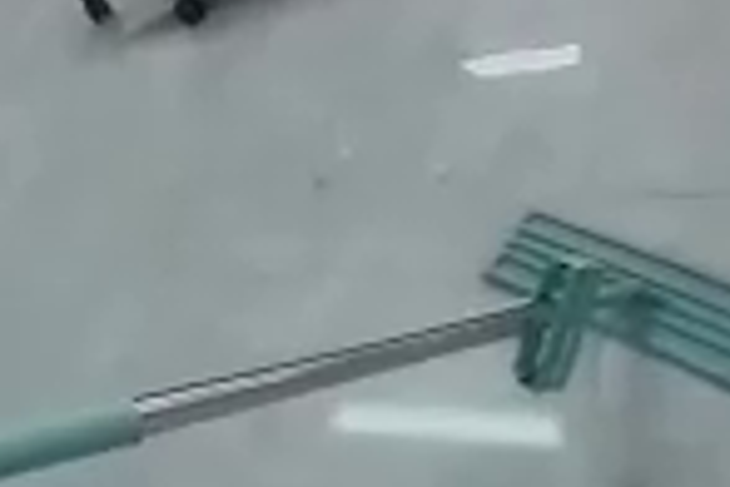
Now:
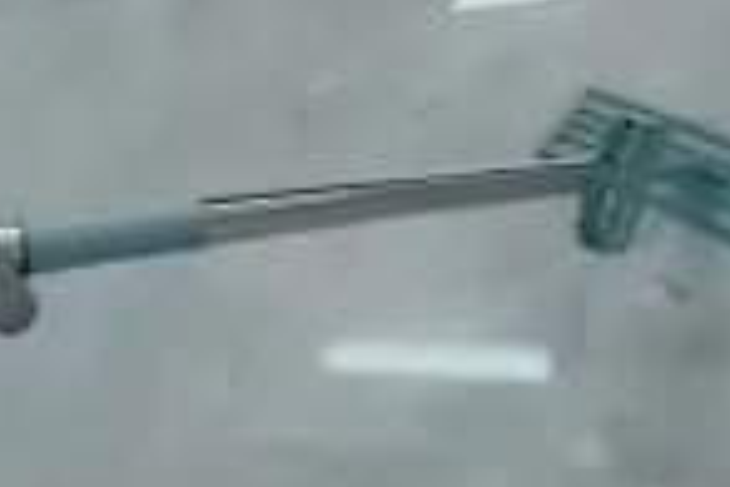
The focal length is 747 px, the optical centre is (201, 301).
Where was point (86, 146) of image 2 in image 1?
[110, 203]
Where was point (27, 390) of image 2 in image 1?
hidden
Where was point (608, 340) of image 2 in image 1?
[620, 407]
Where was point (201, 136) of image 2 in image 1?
[223, 197]
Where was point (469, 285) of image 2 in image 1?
[480, 354]
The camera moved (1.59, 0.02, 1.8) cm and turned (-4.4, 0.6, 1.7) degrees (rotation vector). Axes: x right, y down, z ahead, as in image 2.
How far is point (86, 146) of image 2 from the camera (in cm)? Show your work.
Same point in image 1: (110, 203)
Lens distortion: small
With the camera's turn undone = (110, 203) rotated by (4.4, -0.6, -1.7) degrees = (97, 147)
Shift in x = 97 − 86 = 11 px
Pixels from centre = 97 − 201 = -104 px
Depth = (focal length × move right − pixels from centre × move ahead) ÷ shift = (747 × 1.59 − (-104) × 1.8) ÷ 11 = (1187.73 − (-187.2)) ÷ 11 = 1374.93 ÷ 11 = 125.0 cm
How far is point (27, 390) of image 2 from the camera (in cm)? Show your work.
Same point in image 1: hidden, so can't triangulate
Estimated depth ≈ 104.4 cm
